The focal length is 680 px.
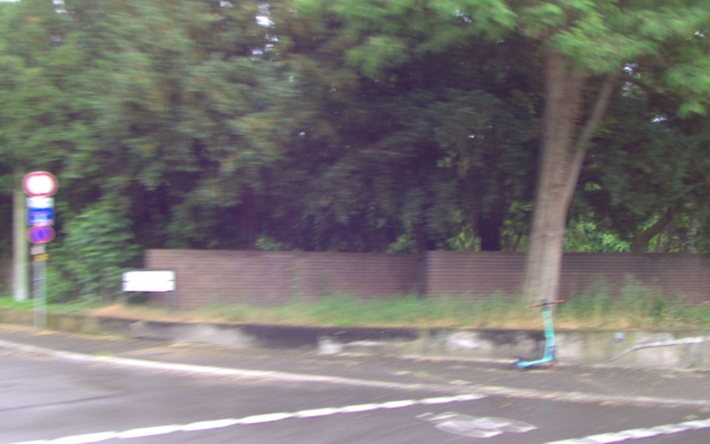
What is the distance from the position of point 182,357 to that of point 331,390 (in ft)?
12.1

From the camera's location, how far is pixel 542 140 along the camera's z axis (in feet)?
49.6

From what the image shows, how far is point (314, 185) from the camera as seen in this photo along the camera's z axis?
1584 cm

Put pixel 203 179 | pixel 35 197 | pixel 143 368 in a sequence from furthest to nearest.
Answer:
pixel 35 197 → pixel 203 179 → pixel 143 368

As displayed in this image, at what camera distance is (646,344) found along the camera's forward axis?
13.7 metres

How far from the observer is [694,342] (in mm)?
14095

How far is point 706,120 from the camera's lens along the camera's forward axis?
53.0ft

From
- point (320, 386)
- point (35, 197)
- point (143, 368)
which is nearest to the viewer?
point (320, 386)

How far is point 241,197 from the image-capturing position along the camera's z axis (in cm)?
1744

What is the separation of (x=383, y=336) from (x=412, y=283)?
5.13 meters

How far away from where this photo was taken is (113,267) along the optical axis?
19.4 meters

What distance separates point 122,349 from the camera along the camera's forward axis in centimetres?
1278

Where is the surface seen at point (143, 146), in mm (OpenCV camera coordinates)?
(-4465, -1539, 14080)

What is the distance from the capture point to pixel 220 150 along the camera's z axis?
14911 millimetres

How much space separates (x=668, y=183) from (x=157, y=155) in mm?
11037

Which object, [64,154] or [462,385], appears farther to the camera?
[64,154]

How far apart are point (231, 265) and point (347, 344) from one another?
4578 millimetres

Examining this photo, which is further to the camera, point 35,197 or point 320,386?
point 35,197

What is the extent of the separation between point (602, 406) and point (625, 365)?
15.5 feet

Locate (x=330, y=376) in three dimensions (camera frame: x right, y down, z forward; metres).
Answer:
(-0.40, 2.35, 10.49)

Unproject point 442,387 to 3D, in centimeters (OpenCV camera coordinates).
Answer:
(130, 241, 1020)

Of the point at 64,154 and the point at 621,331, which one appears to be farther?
the point at 64,154

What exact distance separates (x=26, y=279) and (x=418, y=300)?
11.6m
